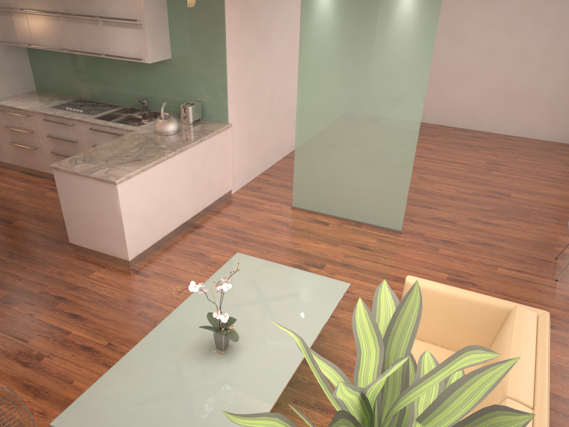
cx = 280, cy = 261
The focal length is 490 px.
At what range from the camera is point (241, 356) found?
286cm

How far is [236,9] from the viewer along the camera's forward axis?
521cm

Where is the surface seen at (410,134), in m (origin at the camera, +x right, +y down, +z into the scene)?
(1.28, -1.24, 4.83)

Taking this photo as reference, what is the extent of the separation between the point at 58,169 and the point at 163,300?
1.52 m

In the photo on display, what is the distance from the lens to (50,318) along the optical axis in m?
3.98

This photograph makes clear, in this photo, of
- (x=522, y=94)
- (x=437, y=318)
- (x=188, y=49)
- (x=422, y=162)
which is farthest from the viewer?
(x=522, y=94)

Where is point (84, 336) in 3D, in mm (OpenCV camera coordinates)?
(-1528, 582, 3809)

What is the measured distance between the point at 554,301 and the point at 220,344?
3.19 metres

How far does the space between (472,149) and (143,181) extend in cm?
556

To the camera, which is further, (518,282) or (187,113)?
(187,113)

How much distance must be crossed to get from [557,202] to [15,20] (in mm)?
6932

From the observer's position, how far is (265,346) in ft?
9.64

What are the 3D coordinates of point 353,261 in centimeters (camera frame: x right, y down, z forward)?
(72, 0, 486)

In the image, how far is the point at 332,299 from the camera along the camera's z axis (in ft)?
11.0

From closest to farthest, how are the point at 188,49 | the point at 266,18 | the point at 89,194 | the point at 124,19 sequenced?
the point at 89,194 → the point at 124,19 → the point at 188,49 → the point at 266,18

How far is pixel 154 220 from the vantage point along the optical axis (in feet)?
15.7

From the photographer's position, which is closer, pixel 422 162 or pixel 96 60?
pixel 96 60

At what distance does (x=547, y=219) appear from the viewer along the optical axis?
5769 mm

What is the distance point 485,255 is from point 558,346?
1372 millimetres

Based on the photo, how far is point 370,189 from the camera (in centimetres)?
529

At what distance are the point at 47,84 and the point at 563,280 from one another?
6.61 meters

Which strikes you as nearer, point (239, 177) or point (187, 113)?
point (187, 113)

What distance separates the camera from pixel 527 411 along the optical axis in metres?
2.23
